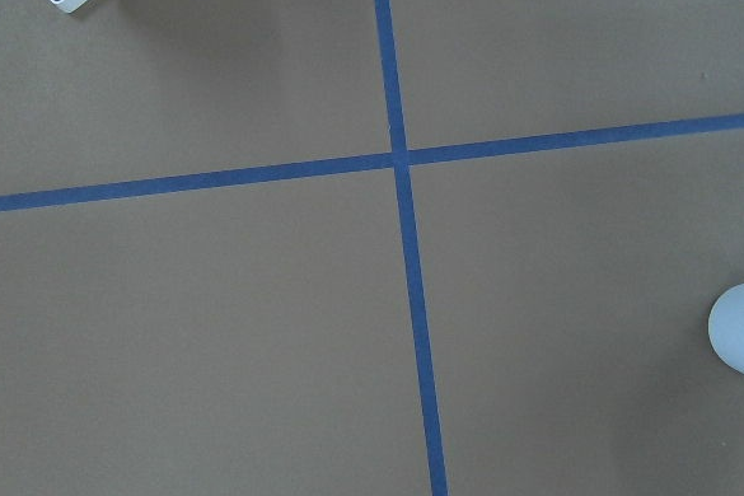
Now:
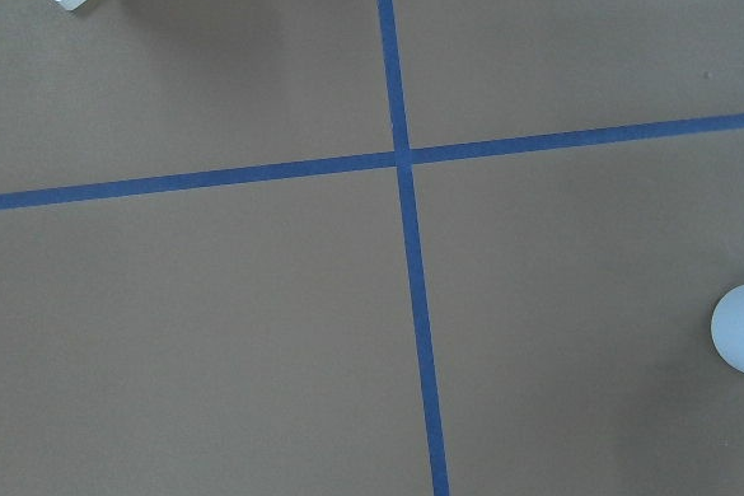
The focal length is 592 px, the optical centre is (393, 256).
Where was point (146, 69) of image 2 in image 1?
[145, 71]
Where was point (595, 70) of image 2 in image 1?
[592, 71]
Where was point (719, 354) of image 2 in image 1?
[716, 353]
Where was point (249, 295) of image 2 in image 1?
[248, 296]
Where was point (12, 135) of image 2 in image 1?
[10, 137]
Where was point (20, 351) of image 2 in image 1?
[19, 353]
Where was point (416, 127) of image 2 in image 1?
[414, 128]
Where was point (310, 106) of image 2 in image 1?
[308, 107]
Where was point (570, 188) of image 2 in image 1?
[567, 189]
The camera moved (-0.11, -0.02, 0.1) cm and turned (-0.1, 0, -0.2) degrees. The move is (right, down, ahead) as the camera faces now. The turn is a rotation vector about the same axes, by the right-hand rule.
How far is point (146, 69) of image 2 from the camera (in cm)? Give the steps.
Match in image 1: (145, 71)
Lens distortion: small
Without the rotation = (145, 71) rotated by (0.1, 0, 0.2) degrees = (146, 69)
Shift in x = 146 - 146 = 0 px, too small to triangulate
Depth by eye ≈ 38.3 cm
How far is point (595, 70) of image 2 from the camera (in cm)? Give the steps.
Match in image 1: (592, 71)
Lens distortion: small
Without the rotation = (592, 71) rotated by (0.1, 0, 0.2) degrees = (593, 71)
Shift in x = 593 - 595 = -2 px, too small to triangulate
Depth by eye ≈ 38.7 cm
